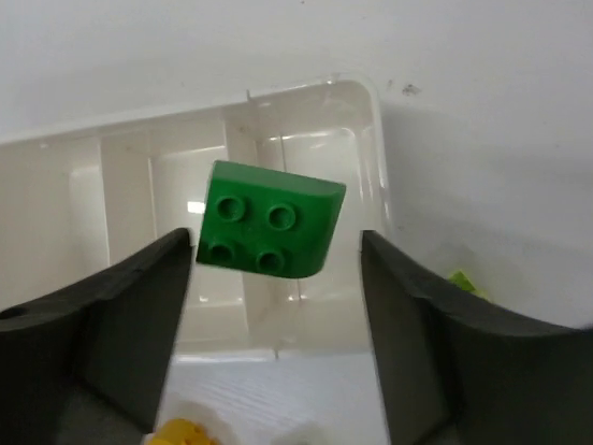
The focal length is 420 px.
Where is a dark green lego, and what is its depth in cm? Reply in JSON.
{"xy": [268, 219], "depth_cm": 12.5}
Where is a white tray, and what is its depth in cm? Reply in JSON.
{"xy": [58, 203], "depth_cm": 33.6}
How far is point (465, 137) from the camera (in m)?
0.292
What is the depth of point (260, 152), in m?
0.314
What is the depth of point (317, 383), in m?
0.303
